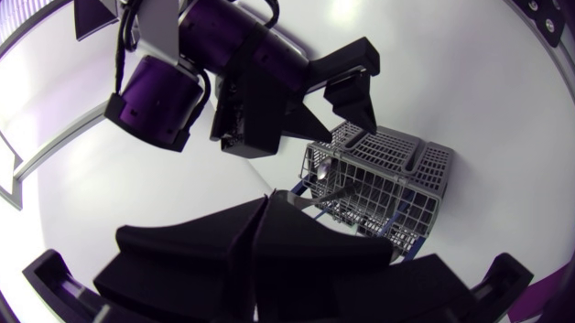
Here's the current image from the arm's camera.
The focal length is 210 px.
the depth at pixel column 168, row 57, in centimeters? 9.6 cm.
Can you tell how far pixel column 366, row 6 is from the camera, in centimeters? 23.2 cm.
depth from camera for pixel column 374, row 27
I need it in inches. 9.7 in.
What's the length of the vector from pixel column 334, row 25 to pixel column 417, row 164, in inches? 10.2 in.
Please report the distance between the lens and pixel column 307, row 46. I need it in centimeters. 36.0 cm.
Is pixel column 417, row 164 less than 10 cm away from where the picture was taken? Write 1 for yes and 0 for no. 0
